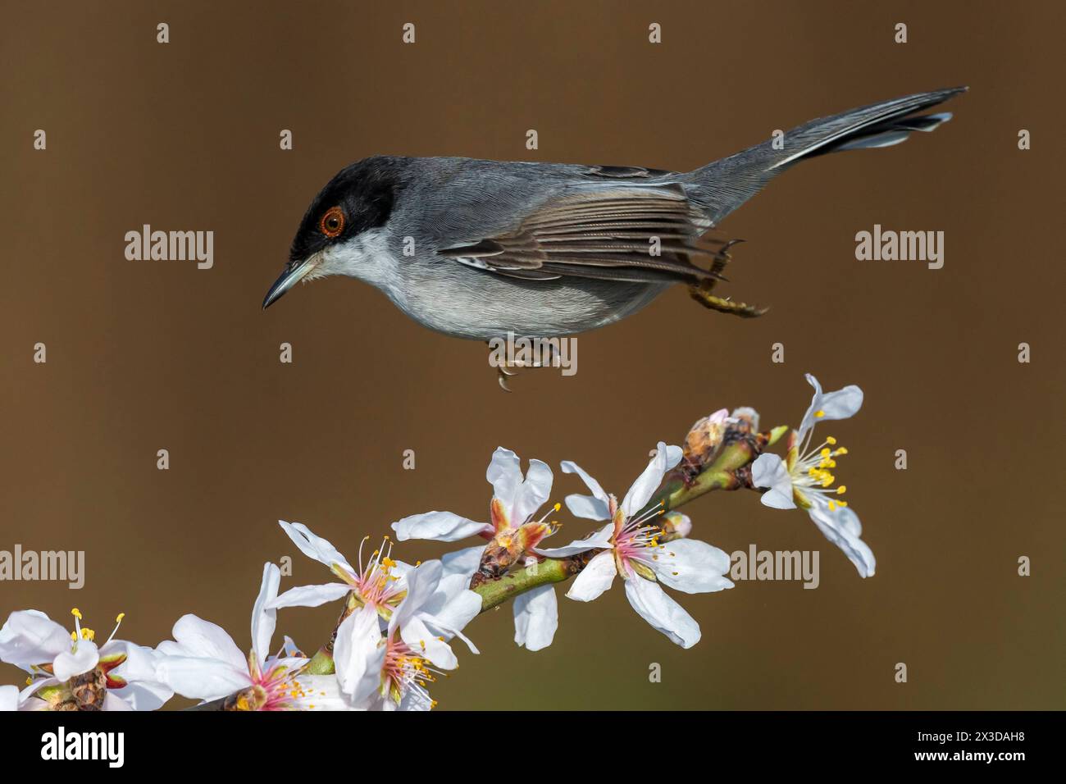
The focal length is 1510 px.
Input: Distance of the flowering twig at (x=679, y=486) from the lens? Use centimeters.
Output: Approximately 22.5 cm.
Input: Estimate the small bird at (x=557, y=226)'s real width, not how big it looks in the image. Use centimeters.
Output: Approximately 3.3 cm.
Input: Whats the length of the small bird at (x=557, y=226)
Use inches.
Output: Approximately 5.3 in.
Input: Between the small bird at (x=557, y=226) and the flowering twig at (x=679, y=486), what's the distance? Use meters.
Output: Approximately 0.086 m.
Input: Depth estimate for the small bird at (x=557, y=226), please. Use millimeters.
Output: Approximately 296 mm.
